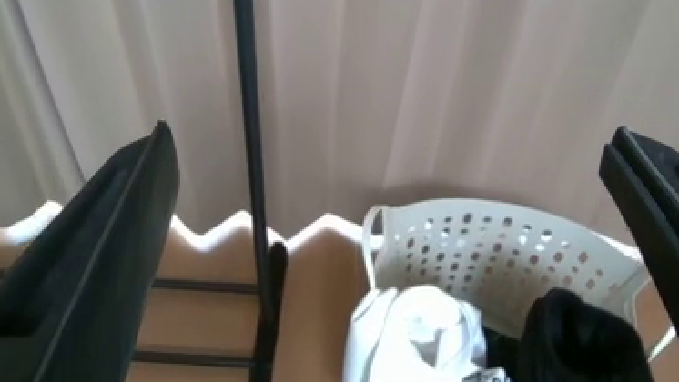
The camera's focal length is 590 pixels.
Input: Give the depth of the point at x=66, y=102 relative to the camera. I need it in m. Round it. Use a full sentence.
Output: The point at x=66, y=102 is at a depth of 1.05 meters.
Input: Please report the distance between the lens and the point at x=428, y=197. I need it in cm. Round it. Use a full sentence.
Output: In this image, the depth of the point at x=428, y=197 is roughly 125 centimeters.
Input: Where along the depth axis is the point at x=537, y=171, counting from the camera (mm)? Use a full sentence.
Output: Seen from the camera, the point at x=537, y=171 lies at a depth of 1162 millimeters.
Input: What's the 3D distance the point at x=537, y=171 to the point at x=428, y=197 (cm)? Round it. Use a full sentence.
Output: The estimated distance from the point at x=428, y=197 to the point at x=537, y=171 is 23 centimeters.
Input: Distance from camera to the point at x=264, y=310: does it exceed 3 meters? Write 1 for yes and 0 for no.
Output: 0
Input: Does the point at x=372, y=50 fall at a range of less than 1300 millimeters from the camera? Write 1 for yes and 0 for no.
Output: 1
